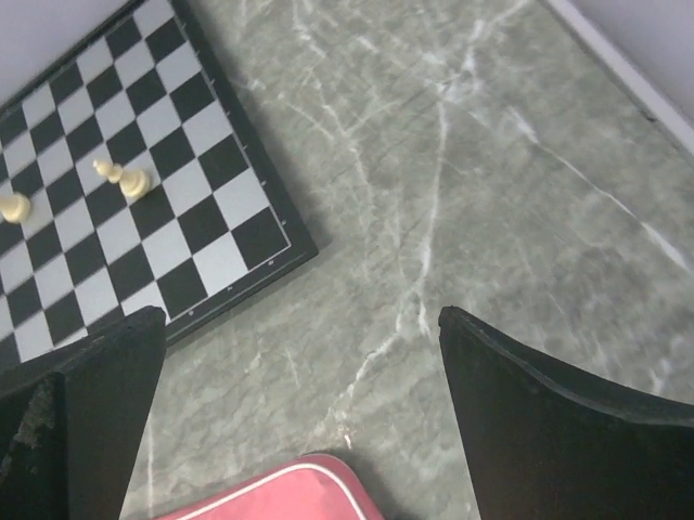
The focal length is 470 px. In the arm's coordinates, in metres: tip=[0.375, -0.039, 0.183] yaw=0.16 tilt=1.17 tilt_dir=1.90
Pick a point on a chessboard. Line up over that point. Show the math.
Chessboard: at (179, 249)
Spot straight below the gripper: (405, 352)
Offset right in the picture ≈ -0.163 m
Offset up in the picture ≈ 0.078 m
Picture right, in the arm's axes = (cos(yaw), sin(yaw)) = (cos(0.16), sin(0.16)) = (0.987, 0.159)
Picture up, in the arm's axes = (-sin(yaw), cos(yaw)) = (-0.159, 0.987)
Move = offset right × picture right + offset up × picture up = -0.163 × (0.987, 0.159) + 0.078 × (-0.159, 0.987) = (-0.173, 0.051) m
Goal = tip + move = (0.375, -0.039) + (-0.173, 0.051) = (0.202, 0.012) m
Length of the move = √((-0.173)² + 0.051²) = 0.180 m
Lined up before the move (within 0.02 m)? 0.180 ≥ 0.02, so no
